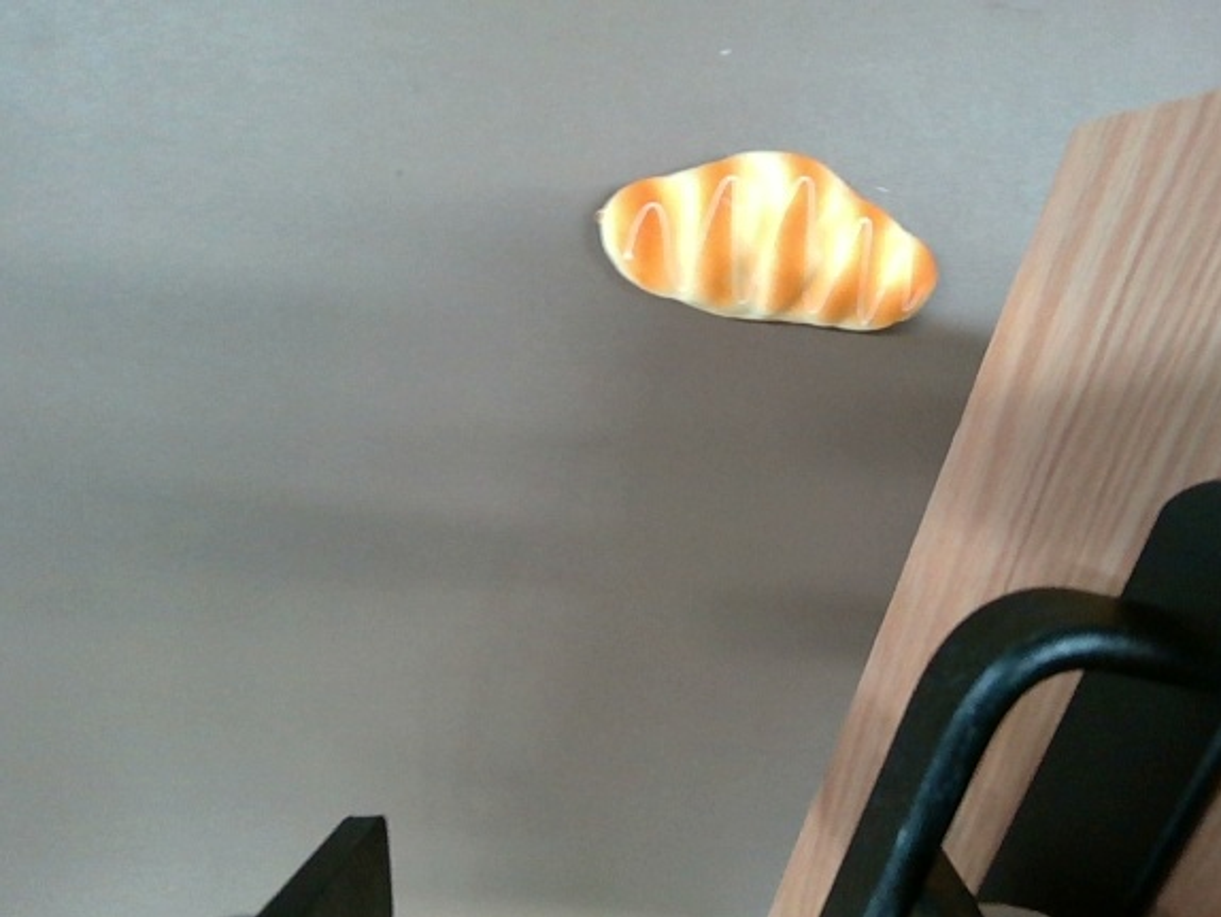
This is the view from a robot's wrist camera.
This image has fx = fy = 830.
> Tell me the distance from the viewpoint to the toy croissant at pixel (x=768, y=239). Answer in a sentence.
The toy croissant at pixel (x=768, y=239) is at a depth of 30.6 centimetres.
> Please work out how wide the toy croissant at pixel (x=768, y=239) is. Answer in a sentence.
The breadth of the toy croissant at pixel (x=768, y=239) is about 6.1 centimetres.
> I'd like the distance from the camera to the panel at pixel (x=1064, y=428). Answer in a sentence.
The distance between the lens and the panel at pixel (x=1064, y=428) is 15.6 centimetres.
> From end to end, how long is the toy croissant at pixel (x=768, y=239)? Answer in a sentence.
At its longest, the toy croissant at pixel (x=768, y=239) measures roughly 13.2 centimetres.
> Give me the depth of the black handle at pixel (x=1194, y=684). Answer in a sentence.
The depth of the black handle at pixel (x=1194, y=684) is 11.5 centimetres.
